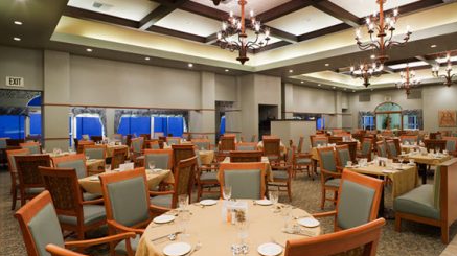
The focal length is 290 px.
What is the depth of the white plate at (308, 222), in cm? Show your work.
Edge pixels: (297, 222), (319, 222)
Actual size ≈ 14.9 cm
Size in pixels = 319 - 297 = 22 px
Depth = focal length * actual size / size in pixels = 290 * 14.9 / 22 = 196.4 cm
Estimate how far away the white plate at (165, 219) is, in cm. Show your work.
Edge pixels: (153, 219), (174, 219)
Actual size ≈ 14.9 cm
Size in pixels = 174 - 153 = 21 px
Depth = focal length * actual size / size in pixels = 290 * 14.9 / 21 = 205.8 cm
